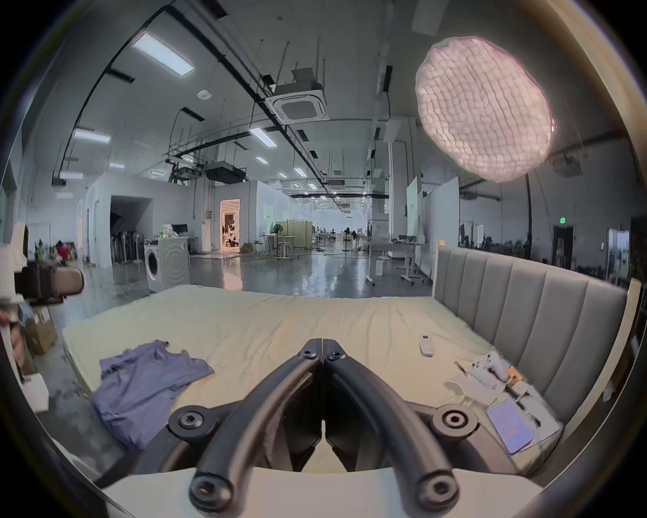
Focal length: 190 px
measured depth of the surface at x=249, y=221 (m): 7.2
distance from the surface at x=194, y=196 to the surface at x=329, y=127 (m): 6.3
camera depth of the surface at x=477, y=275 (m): 0.7
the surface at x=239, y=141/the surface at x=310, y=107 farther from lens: surface at x=239, y=141
